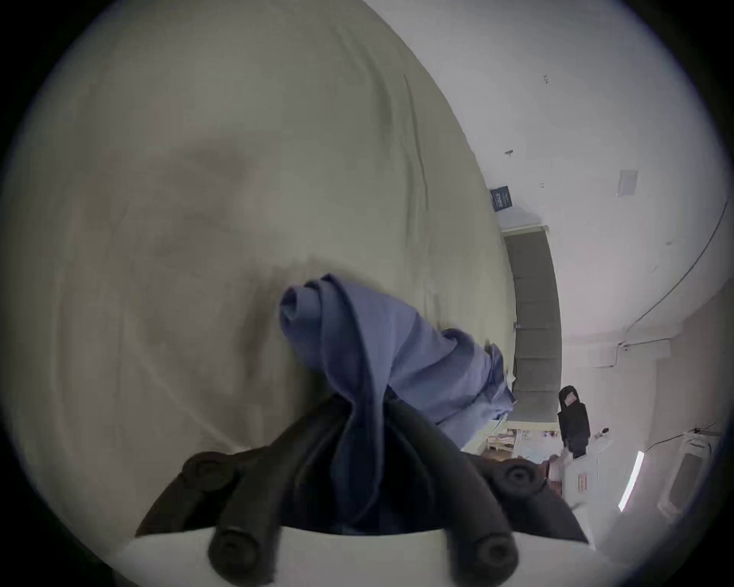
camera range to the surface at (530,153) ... 27.7 inches.
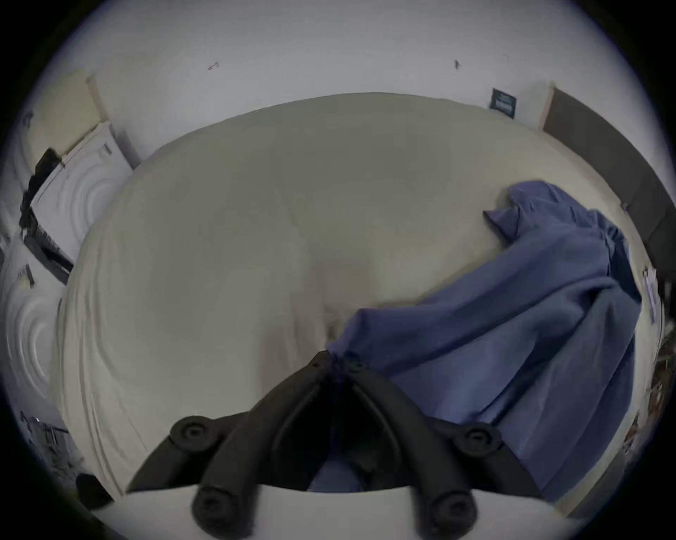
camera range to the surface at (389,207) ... 6.9 inches.
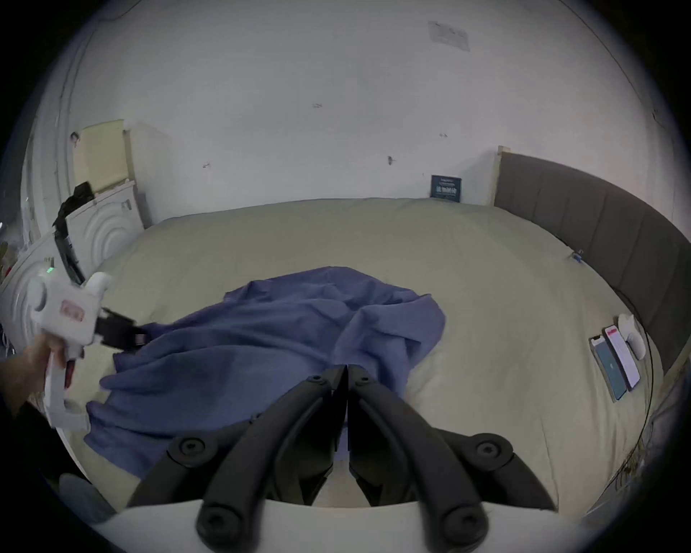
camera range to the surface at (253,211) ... 33.4 inches.
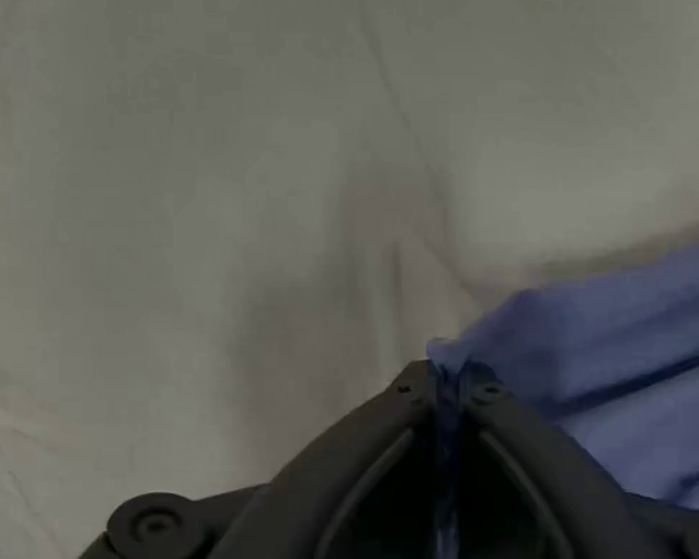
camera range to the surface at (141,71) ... 8.3 inches.
